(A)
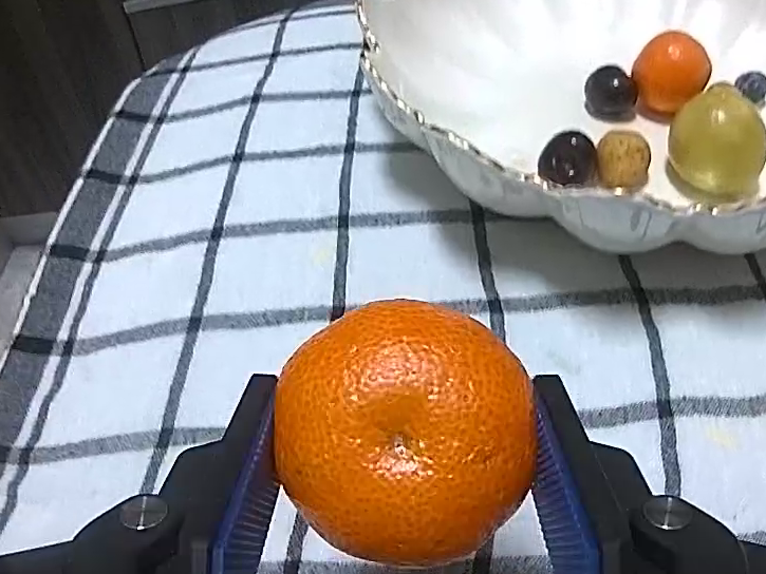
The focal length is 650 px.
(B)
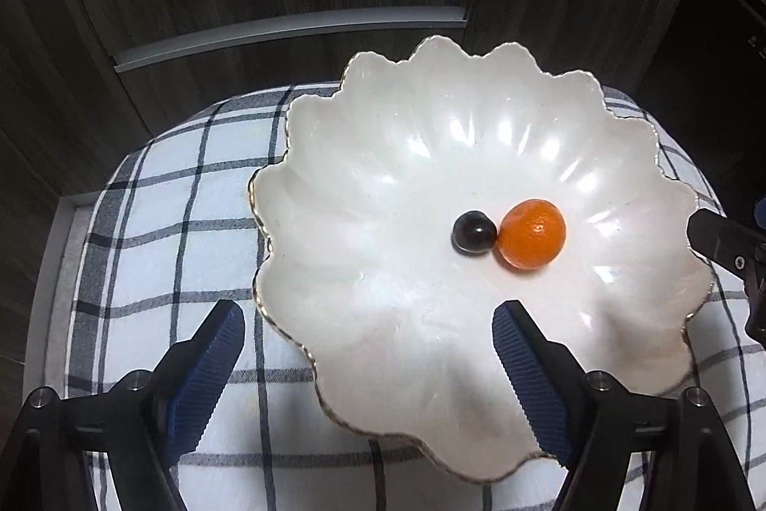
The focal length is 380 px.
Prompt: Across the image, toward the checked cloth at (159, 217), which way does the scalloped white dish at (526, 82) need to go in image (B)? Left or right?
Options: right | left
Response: left

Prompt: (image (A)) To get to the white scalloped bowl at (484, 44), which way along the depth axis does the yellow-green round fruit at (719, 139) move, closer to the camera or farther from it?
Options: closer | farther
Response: farther

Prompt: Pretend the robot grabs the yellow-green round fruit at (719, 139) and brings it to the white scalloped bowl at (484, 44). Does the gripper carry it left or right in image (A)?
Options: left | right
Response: left

